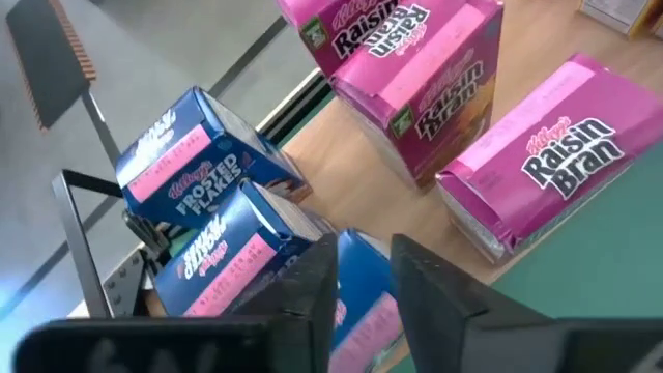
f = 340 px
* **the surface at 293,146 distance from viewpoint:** 30.1 centimeters
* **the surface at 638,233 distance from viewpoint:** 23.4 centimeters
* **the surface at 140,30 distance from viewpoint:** 196.7 centimeters
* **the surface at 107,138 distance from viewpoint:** 180.2 centimeters
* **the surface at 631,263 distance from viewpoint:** 23.1 centimeters
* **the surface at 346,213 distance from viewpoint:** 26.8 centimeters
